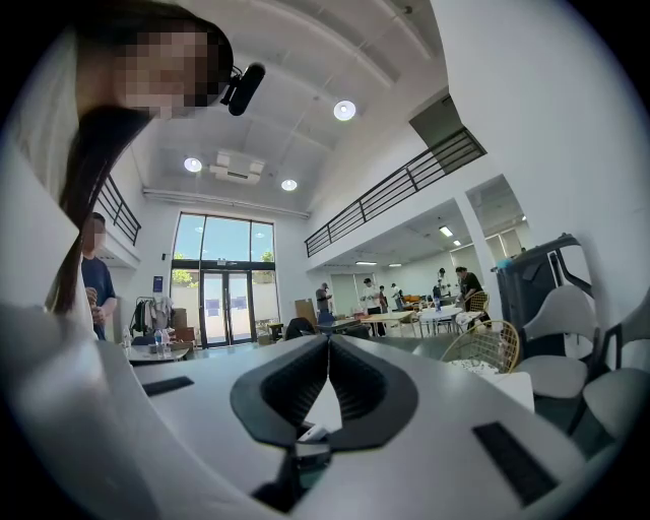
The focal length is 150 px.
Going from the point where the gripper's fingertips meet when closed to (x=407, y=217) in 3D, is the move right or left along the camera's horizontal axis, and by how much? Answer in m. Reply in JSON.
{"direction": "right", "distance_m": 1.665}

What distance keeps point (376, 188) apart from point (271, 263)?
4.292 m

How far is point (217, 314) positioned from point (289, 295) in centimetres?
249.6

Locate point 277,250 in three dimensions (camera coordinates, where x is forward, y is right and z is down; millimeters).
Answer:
(5574, -1930, -375)

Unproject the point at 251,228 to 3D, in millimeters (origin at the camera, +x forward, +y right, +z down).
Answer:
(5340, -2930, -1220)

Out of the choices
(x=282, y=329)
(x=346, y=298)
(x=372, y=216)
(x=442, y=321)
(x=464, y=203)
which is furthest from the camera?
(x=346, y=298)

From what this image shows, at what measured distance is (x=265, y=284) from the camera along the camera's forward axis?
16.969 ft

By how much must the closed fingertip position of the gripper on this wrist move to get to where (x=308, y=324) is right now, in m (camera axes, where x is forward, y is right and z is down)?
(2.593, -0.380, 1.139)

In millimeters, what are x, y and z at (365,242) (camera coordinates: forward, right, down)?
(3918, 941, -473)

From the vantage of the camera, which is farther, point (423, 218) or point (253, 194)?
point (253, 194)

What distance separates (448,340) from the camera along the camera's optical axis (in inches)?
83.17

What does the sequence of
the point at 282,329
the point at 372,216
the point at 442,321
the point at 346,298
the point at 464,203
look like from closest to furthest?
the point at 464,203, the point at 442,321, the point at 372,216, the point at 282,329, the point at 346,298

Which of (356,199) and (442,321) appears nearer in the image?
(442,321)

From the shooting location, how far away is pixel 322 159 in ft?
16.641

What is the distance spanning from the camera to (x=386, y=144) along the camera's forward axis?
3402mm

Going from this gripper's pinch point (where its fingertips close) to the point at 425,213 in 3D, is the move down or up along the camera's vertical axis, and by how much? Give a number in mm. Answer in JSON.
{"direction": "up", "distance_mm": 993}

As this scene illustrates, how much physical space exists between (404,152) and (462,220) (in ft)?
7.876

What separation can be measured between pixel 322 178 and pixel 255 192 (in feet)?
8.644

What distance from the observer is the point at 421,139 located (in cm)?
266.6

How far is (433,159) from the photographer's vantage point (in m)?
2.551

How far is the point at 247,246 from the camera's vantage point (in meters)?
5.092

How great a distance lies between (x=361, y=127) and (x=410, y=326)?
6.297m

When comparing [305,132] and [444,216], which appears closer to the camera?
[444,216]

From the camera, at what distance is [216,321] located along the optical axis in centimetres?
391.1

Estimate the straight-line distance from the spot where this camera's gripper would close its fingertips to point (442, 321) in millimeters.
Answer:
3557

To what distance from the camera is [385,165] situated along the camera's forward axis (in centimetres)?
348.7

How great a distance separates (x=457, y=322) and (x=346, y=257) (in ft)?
12.925
